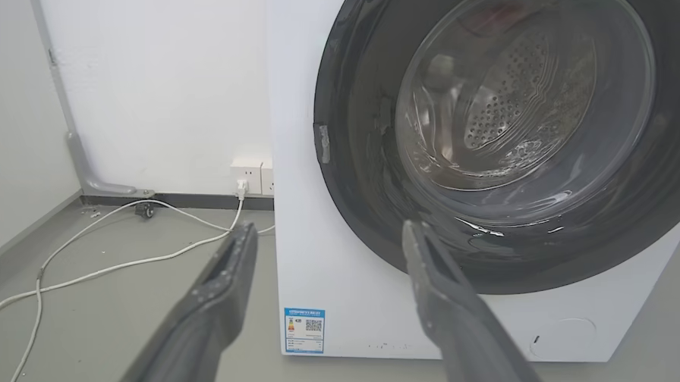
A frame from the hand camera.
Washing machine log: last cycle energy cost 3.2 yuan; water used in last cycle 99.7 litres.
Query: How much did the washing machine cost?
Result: Can't tell from the photo
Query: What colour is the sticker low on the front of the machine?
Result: The sticker is blue and white.
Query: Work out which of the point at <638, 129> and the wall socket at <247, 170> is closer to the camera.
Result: point at <638, 129>
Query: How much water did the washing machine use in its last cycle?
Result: It used 99.7 litres of water in its last cycle.
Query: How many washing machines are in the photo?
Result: Just one
